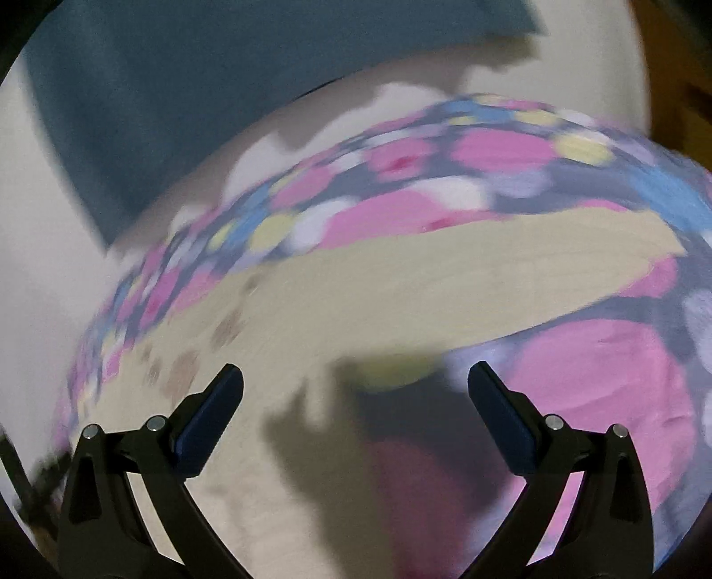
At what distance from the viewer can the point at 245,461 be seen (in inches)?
6.74

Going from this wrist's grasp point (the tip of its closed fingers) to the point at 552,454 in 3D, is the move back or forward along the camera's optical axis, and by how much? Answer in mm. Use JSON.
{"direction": "back", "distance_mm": 82}

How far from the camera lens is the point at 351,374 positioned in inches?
7.81

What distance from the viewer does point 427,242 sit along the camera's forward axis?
26.8 cm

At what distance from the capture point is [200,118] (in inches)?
18.92

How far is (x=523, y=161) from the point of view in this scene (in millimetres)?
294

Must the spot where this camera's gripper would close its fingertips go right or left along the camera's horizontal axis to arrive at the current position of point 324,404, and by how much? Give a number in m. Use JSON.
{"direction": "left", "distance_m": 0.025}

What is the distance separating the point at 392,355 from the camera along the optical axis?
19.9cm

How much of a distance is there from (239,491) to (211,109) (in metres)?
0.71

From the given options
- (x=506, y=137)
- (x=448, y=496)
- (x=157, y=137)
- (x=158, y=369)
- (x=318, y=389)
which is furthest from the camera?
(x=157, y=137)

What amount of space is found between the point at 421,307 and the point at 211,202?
0.73m

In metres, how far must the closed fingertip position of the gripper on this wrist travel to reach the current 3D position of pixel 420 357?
0.07

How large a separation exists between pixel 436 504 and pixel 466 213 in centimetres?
26.9

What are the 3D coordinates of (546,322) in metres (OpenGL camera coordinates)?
(0.133, -0.025, -0.158)

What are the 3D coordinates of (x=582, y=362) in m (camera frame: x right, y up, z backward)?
(0.143, -0.048, -0.125)

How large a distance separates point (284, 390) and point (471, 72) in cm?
95.9

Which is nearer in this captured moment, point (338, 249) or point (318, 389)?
point (318, 389)

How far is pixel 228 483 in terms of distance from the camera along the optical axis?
0.16 metres

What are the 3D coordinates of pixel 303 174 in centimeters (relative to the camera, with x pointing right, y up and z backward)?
(-12.0, 25.2, -57.0)

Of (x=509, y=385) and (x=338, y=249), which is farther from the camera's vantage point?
(x=338, y=249)

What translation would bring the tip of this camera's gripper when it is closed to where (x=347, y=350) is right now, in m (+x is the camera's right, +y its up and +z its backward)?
(-0.009, -0.014, -0.085)

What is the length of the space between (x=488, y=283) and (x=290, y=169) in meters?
0.62

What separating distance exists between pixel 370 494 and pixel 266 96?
697 mm

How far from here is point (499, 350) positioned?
0.16 m

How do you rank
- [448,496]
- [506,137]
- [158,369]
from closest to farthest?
1. [448,496]
2. [158,369]
3. [506,137]

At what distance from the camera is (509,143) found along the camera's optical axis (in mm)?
338

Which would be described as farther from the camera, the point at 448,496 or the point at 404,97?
the point at 404,97
